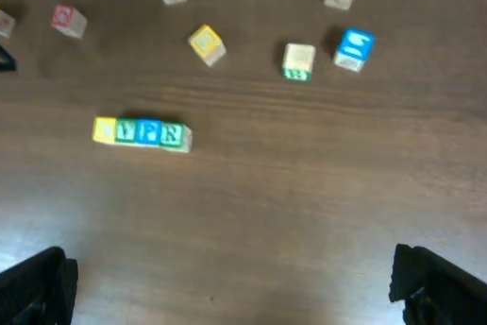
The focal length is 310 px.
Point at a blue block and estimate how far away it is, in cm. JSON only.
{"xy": [148, 126], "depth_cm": 37.7}
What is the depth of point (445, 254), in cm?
31.9
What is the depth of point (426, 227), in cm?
32.6
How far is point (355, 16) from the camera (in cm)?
37.3
